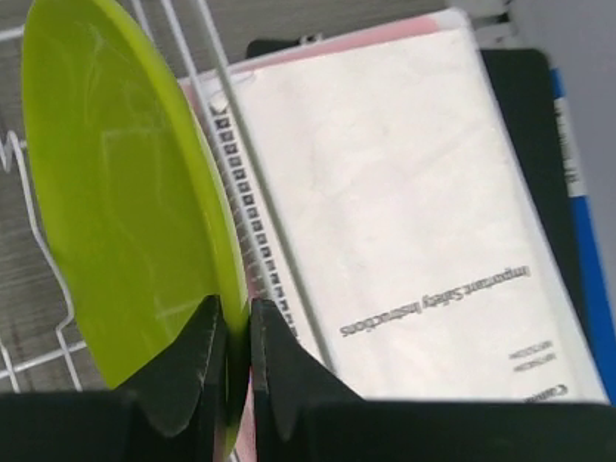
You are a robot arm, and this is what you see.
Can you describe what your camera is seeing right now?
A lime green plate stands on edge in a white wire rack between my dark gripper fingers, with a spiral-bound notebook with a white cover beside it.

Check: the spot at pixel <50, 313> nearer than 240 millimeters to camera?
nope

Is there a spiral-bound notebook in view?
Yes, a spiral-bound notebook is in view.

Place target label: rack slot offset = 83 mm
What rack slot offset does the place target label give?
The label gives a rack slot offset of 83 mm.

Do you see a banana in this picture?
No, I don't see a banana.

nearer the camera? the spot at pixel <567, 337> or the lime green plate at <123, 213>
It's the lime green plate at <123, 213>.

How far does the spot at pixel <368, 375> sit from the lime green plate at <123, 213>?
Looks like 196 millimeters.

